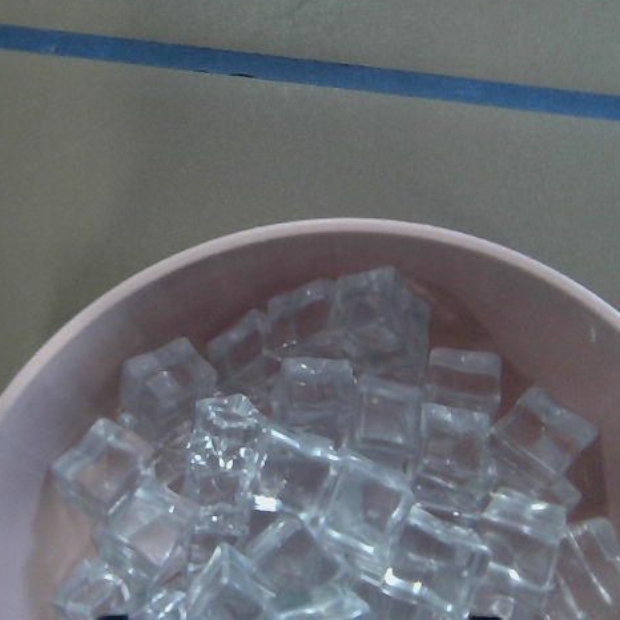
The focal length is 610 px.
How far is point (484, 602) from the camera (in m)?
0.180
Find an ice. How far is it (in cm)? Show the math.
Location: (111, 459)
Edge pixels: (65, 502), (134, 435)
Size in pixels = √((134 − 65)² + (502 − 435)²) = 96 px
True size ≈ 2.9 cm
Distance from the camera = focal length × true size ÷ size in pixels = 610 × 2.9 ÷ 96 = 18.4 cm
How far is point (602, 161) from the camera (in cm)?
24.6
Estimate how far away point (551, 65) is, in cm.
24.7
